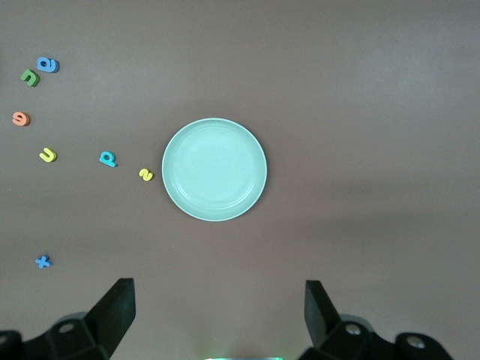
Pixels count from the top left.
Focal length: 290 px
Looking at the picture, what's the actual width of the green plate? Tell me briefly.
Somewhere near 200 mm.
